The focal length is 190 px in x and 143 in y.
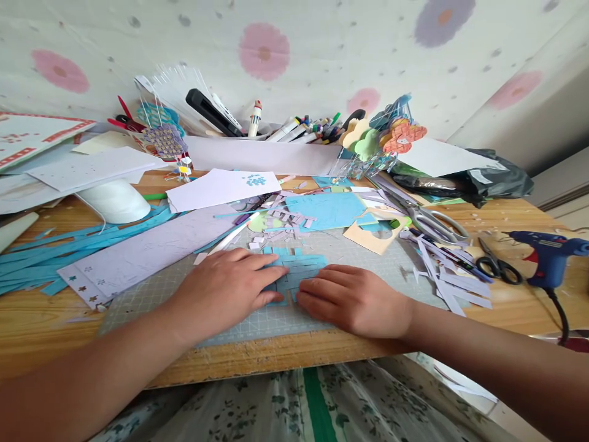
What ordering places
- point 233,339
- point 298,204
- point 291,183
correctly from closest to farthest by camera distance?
1. point 233,339
2. point 298,204
3. point 291,183

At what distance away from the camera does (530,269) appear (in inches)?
13.51

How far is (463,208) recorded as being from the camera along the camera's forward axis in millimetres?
457

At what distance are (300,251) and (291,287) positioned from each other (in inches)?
2.78

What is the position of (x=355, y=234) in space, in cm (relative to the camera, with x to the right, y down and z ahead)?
(10.5, 3.1, 33.3)

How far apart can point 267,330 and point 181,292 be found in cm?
11.2

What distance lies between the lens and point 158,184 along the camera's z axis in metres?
0.386

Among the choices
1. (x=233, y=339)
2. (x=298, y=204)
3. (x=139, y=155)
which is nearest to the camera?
(x=233, y=339)

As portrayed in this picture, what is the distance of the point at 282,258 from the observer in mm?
283

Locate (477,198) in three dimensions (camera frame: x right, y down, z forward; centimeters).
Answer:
(38.1, -6.2, 40.9)

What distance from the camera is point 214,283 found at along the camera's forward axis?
0.592ft

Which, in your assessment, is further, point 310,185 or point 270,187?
point 310,185

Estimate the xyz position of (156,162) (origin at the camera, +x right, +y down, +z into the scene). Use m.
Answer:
(-0.188, -0.106, 0.255)

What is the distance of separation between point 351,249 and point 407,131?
27.9 cm

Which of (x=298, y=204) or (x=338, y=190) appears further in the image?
(x=338, y=190)

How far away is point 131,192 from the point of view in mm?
273

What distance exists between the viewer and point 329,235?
1.080ft

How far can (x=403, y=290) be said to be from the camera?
0.277 meters

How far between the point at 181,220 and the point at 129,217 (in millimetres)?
71

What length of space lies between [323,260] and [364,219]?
14.2cm

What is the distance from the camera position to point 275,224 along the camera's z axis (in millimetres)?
330

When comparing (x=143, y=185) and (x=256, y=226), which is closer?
(x=256, y=226)

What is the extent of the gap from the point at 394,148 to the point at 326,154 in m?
0.132
